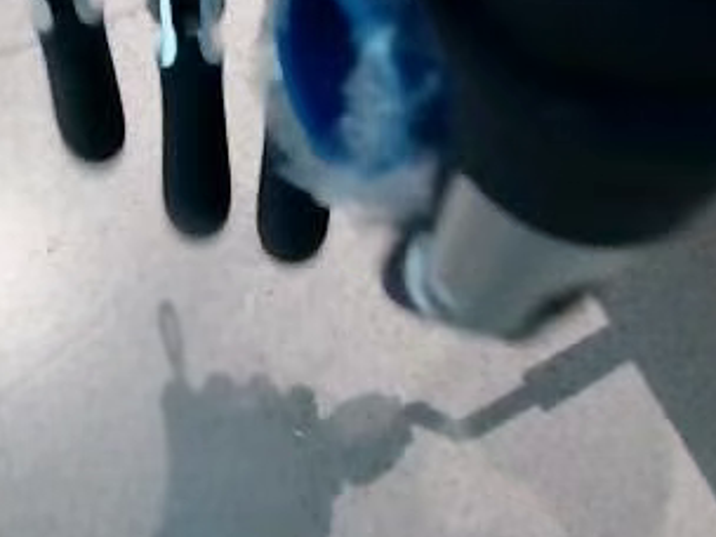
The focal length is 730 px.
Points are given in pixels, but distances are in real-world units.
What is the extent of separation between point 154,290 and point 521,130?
31.2 centimetres

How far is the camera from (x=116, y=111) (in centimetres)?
16.4

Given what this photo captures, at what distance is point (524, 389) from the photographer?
42.4 centimetres

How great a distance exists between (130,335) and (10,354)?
2.35 inches

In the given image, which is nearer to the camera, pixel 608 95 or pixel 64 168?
pixel 608 95

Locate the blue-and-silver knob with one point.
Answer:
(354, 90)

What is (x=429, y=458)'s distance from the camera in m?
0.397

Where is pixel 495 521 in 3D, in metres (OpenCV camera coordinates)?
(0.071, 0.133, 0.397)

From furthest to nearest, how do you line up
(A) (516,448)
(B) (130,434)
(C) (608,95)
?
1. (A) (516,448)
2. (B) (130,434)
3. (C) (608,95)

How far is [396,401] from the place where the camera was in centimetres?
40.1

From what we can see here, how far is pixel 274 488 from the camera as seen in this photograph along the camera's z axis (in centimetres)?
36.8

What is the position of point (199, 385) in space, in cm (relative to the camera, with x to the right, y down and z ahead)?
(-8.3, 6.0, 37.3)

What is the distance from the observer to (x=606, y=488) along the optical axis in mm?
420

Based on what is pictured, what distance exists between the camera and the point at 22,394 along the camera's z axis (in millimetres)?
347

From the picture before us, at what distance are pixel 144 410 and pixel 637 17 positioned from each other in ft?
1.076

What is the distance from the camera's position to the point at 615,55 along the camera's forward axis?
8.4 centimetres

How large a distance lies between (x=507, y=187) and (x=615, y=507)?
359 mm

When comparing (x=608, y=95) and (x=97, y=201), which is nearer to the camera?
(x=608, y=95)
